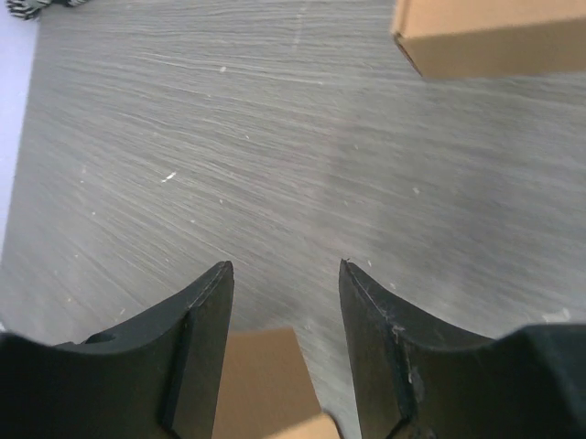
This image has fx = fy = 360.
Looking through the camera, the spot at [357, 272] is about 5.0 inches away.
The extra depth of the spot at [341, 176] over the spot at [493, 154] is 2.2 inches.
The distance of the spot at [515, 117] from the spot at [341, 176] is about 4.4 inches.
Judging by eye, the spot at [157, 15] is 15.6 inches from the camera.
Checking the spot at [515, 117] against the spot at [253, 74], the farther from the camera turns out to be the spot at [253, 74].
